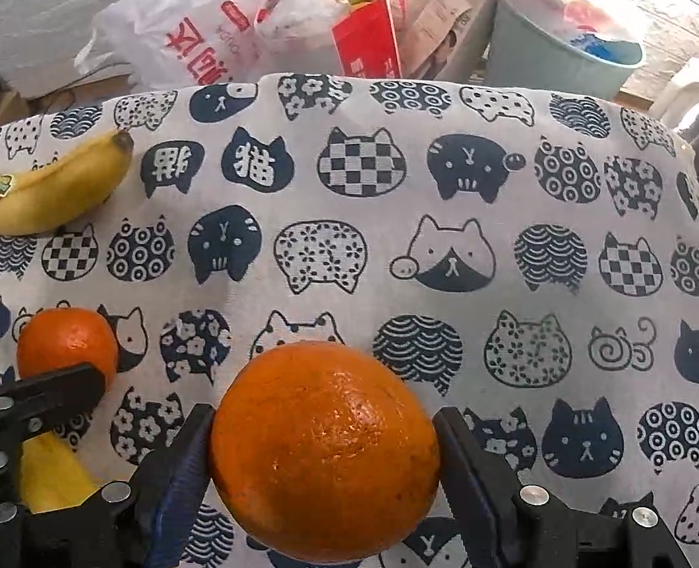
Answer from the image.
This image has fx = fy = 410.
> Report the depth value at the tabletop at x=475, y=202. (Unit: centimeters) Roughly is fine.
19 centimeters
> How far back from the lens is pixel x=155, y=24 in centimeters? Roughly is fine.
47 centimeters
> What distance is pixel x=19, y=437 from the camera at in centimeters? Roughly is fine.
8 centimeters
